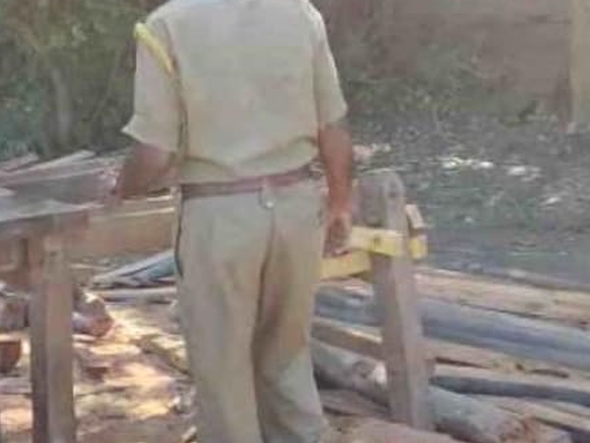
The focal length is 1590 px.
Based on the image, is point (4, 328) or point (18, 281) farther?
point (4, 328)

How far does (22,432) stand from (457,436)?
1.67 meters

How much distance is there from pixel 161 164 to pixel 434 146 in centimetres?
1033

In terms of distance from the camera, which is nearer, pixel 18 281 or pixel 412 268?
pixel 18 281

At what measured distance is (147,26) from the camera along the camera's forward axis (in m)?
4.53

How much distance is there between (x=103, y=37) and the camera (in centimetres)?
1426

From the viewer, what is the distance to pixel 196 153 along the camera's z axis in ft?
14.9

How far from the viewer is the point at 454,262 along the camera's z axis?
10240 millimetres

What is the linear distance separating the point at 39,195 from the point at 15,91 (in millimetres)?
10035

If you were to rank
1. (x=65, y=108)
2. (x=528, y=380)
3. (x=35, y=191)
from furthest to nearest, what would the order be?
(x=65, y=108) > (x=528, y=380) > (x=35, y=191)

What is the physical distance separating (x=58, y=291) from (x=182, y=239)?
47 centimetres

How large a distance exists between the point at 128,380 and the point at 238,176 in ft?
8.13

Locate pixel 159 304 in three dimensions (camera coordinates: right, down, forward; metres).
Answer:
(-0.70, 0.43, 8.29)

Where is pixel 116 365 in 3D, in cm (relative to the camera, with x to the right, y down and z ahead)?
(-79, 64, 701)

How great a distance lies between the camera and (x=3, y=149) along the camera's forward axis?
14668mm

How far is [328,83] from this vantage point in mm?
4728

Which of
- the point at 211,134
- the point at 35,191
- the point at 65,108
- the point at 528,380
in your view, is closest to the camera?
the point at 211,134

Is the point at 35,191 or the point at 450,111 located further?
the point at 450,111

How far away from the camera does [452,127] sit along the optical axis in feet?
50.6

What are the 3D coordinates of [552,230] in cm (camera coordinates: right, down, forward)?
(180, 6, 1135)

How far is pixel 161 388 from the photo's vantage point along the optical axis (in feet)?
22.0

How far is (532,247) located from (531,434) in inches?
196

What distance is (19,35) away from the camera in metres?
14.2
